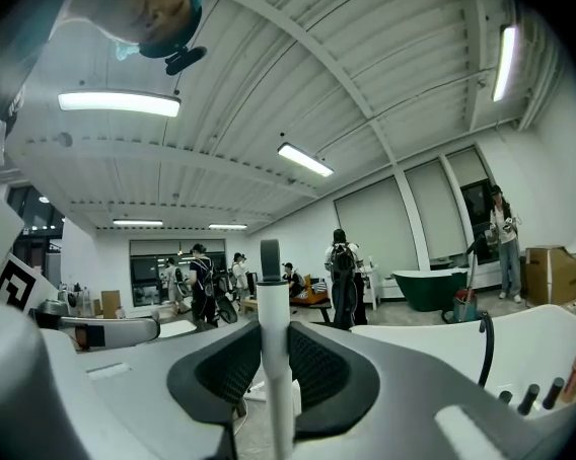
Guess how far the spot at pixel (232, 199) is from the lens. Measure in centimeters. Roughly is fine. ~341 centimeters.
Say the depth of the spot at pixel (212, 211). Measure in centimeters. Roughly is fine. ~366 centimeters.
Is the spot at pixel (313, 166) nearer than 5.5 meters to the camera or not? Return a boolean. True
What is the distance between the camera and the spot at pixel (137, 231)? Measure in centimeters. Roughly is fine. ~332 centimeters.
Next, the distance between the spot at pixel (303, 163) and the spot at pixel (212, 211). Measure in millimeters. ~2682 millimeters.
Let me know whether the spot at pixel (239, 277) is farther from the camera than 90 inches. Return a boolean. True
